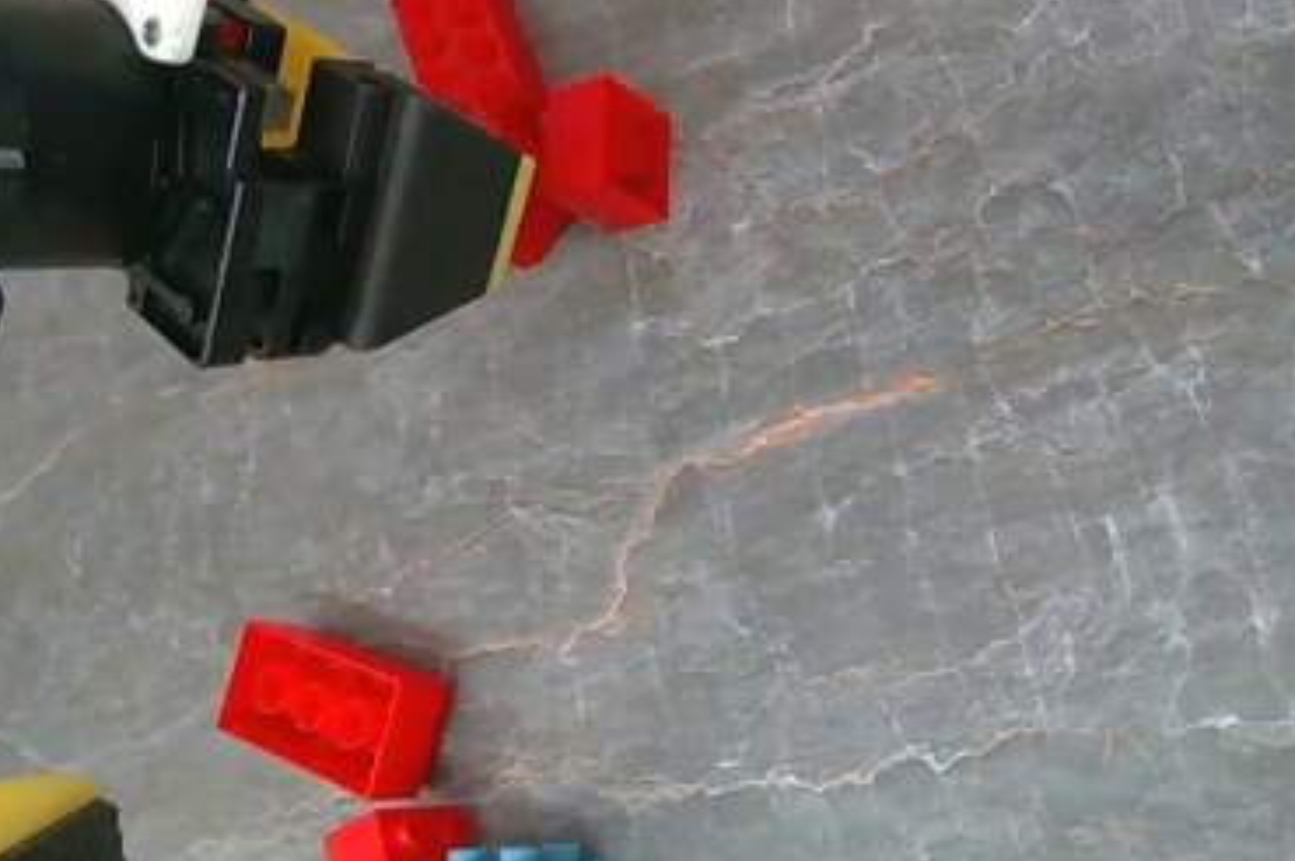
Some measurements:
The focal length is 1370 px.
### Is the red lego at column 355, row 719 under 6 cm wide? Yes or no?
Yes

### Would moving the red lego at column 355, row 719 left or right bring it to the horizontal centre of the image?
Right

